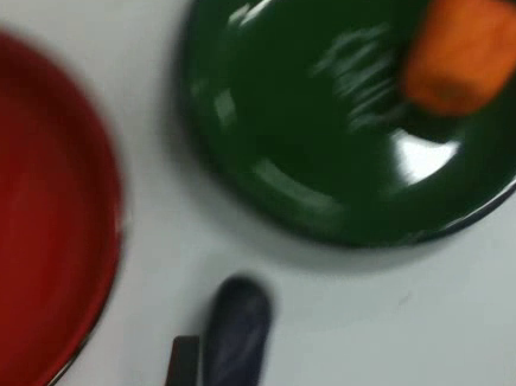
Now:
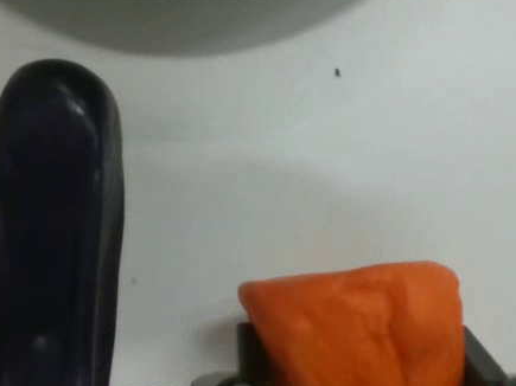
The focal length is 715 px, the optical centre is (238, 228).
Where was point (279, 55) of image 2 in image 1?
[375, 279]
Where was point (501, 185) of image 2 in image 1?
[505, 383]
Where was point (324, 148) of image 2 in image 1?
[396, 342]
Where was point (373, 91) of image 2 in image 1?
[430, 311]
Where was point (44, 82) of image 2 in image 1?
[246, 288]
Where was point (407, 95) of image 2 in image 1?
[452, 316]
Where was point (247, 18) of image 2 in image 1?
[357, 254]
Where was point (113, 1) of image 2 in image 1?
[278, 232]
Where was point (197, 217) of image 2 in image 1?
[312, 373]
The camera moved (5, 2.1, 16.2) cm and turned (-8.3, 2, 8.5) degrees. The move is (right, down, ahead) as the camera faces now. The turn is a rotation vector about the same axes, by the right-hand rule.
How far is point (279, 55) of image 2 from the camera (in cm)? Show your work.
In image 1: (375, 279)
Lens distortion: small
With the camera's turn undone = (375, 279) rotated by (8.3, -2, -8.5) degrees = (348, 157)
Parallax in y = 157 − 55 = 102 px
Pixels from centre = 157 − 228 = -71 px
Depth = (focal length × move down − pixels from centre × move ahead) / parallax = (715 × 2.1 − (-71) × 16.2) / 102 = (1501.5 − (-1150.2)) / 102 = 2651.7 / 102 = 26.0 cm
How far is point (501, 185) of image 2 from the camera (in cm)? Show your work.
In image 1: (505, 383)
Lens distortion: small
With the camera's turn undone = (505, 383) rotated by (8.3, -2, -8.5) degrees = (485, 238)
Parallax in y = 238 − 185 = 53 px
Pixels from centre = 238 − 228 = 10 px
Depth = (focal length × move down − pixels from centre × move ahead) / parallax = (715 × 2.1 − 10 × 16.2) / 53 = (1501.5 − 162) / 53 = 1339.5 / 53 = 25.3 cm
